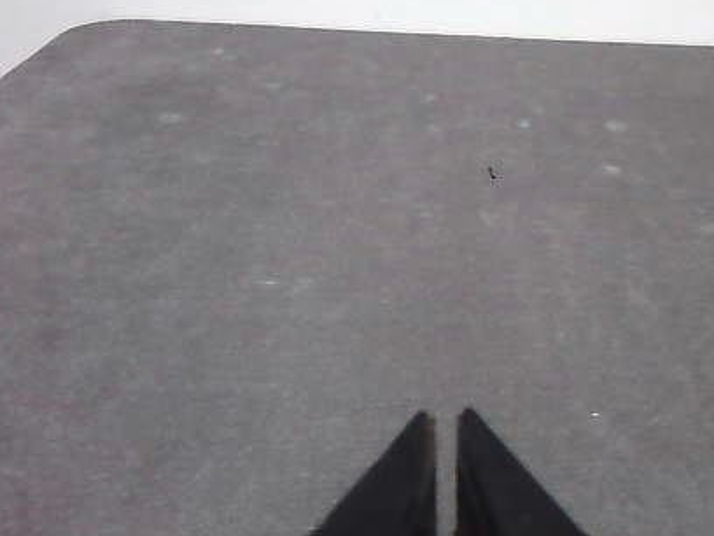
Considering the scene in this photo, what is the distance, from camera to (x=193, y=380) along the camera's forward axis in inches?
12.84

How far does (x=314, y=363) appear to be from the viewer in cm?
33.3

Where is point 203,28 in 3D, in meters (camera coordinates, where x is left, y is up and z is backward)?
(0.133, 0.211, -0.715)

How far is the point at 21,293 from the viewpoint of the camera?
379 mm

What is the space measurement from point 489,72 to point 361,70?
0.337ft

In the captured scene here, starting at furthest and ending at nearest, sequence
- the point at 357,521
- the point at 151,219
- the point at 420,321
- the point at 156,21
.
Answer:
the point at 156,21 > the point at 151,219 > the point at 420,321 > the point at 357,521

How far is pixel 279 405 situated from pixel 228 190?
7.19 inches

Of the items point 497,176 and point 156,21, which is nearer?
point 497,176

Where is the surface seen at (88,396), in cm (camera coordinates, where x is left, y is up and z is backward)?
(10.1, -4.9, -32.0)

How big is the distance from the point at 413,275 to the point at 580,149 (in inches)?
7.43

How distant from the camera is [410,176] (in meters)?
0.476

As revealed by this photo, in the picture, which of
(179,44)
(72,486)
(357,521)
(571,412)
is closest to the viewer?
(357,521)

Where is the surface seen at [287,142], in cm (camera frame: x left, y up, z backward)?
(4.4, 8.1, -51.7)

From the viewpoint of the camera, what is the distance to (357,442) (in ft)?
0.967

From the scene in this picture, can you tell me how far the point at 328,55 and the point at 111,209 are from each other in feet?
0.921

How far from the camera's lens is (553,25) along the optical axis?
27.46 inches

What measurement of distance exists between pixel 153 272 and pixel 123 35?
376 mm

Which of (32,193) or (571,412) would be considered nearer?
(571,412)

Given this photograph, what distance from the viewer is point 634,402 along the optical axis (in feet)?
1.012

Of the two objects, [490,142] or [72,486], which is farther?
[490,142]

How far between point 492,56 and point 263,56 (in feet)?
0.626

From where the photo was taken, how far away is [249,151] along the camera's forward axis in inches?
19.85

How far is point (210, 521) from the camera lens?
0.881 feet
